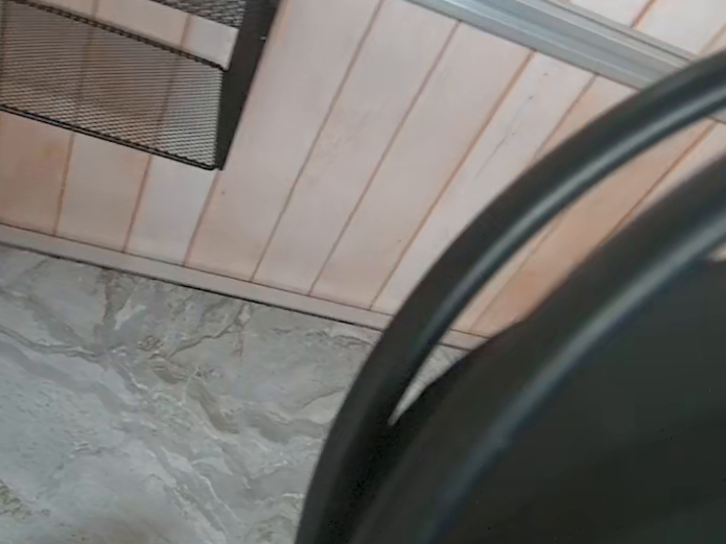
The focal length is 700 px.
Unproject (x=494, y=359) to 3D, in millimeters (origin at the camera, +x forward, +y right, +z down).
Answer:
(65, 11, 7)

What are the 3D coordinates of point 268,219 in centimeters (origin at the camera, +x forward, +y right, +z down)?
(72.3, -10.1, -5.1)

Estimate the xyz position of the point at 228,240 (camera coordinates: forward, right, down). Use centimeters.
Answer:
(73.7, -14.7, -3.2)

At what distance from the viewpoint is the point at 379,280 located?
808mm

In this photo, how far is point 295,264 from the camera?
2.544 feet

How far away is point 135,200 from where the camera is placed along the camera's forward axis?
27.03 inches

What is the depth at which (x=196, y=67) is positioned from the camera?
51.7 cm

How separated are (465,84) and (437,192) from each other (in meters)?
0.123

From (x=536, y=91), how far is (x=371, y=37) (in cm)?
16.2

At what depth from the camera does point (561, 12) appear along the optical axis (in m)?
0.536

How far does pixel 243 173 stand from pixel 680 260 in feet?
2.093

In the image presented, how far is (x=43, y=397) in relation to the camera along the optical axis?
1.933 ft

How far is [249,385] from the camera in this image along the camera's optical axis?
0.684 m

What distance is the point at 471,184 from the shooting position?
2.349 feet

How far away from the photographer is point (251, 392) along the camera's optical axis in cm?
68.2
